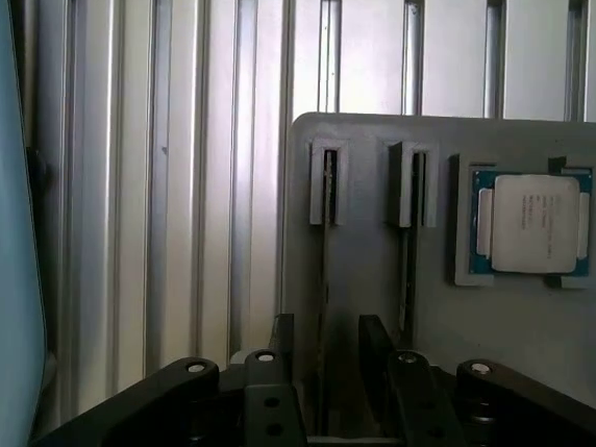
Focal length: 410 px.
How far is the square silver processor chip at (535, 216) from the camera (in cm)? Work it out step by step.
Physical span ≈ 4.2 cm
Edges: (533, 272), (537, 175)
Apparent span = √((537 − 533)² + (272 − 175)²) = 97 px
Distance = focal length × physical span / apparent span = 410 × 4.2 / 97 = 17.8 cm
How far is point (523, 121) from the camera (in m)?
0.188
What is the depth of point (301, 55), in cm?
19.4
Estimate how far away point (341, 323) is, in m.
0.188
